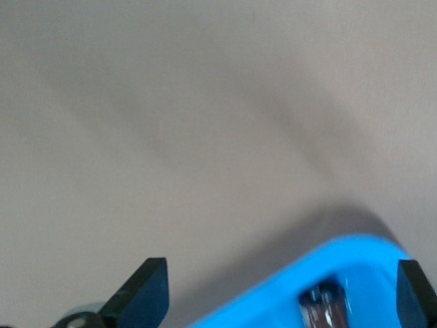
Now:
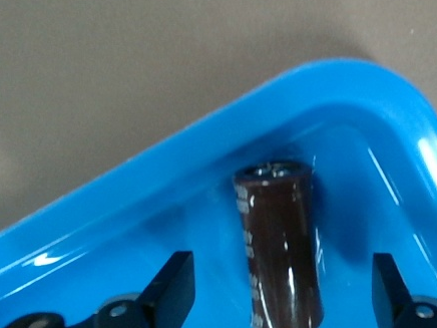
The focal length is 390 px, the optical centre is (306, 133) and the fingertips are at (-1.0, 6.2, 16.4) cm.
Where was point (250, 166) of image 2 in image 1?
[307, 291]
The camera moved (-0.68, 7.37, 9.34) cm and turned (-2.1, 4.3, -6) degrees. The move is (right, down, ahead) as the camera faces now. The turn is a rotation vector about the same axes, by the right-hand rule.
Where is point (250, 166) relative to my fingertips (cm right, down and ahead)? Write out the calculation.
In image 1: (307, 291)
Lens distortion: small
With the camera's turn undone = (307, 291) rotated by (2.1, -4.3, 6) degrees = (262, 273)
Shift in y = 273 - 166 = 107 px
Pixels from centre = 273 - 133 = 140 px
Depth = (focal length · move down - pixels from centre · move ahead) / shift = (390 · 7.37 - 140 · 9.34) / 107 = (2874.3 - 1307.6) / 107 = 1566.7 / 107 = 14.6 cm
Right of the camera = (x - centre x) · depth / focal length = (250 - 306) · 14.6 / 390 = -2.1 cm
Down from the camera = (y - centre y) · depth / focal length = (166 - 133) · 14.6 / 390 = 1.2 cm
From the fingertips = (right, down, depth) - fingertips = (-2.1, 1.2, 14.6) - (-1.0, 6.2, 16.4) = (-1.1, -5.0, -1.8) cm
If I closed now, would that point be between the fingertips? no
